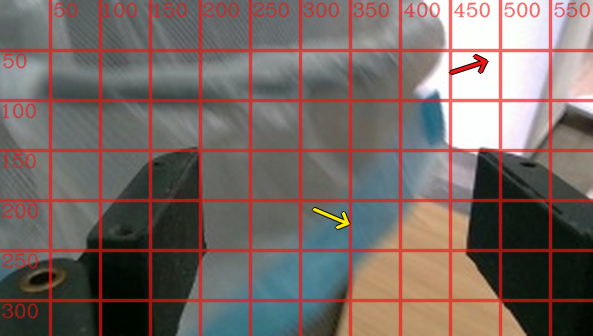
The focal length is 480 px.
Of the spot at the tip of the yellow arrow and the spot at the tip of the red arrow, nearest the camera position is the spot at the tip of the yellow arrow.
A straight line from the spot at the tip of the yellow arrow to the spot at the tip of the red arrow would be 166.8 centimetres long.
